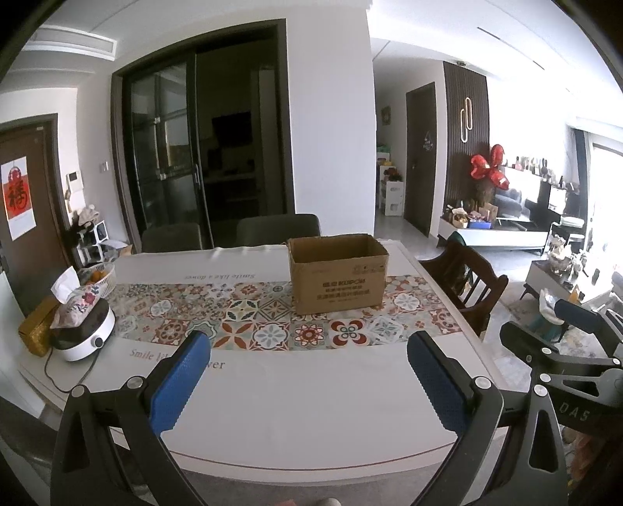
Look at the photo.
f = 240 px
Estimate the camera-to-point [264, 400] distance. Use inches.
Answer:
Relative to the camera, point [264, 400] sits at a depth of 14.8 inches.
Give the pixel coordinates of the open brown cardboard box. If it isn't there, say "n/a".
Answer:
[338, 273]
